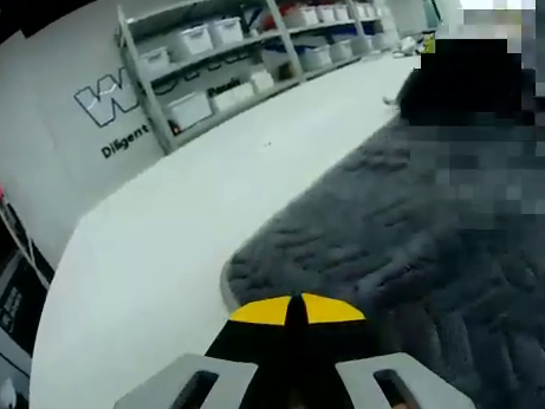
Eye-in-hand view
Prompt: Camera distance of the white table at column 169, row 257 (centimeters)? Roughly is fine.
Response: approx. 24 cm

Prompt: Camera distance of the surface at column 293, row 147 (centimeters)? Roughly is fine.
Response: approx. 37 cm

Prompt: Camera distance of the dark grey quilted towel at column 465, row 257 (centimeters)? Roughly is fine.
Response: approx. 10 cm

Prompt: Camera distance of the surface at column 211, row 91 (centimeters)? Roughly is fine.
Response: approx. 250 cm

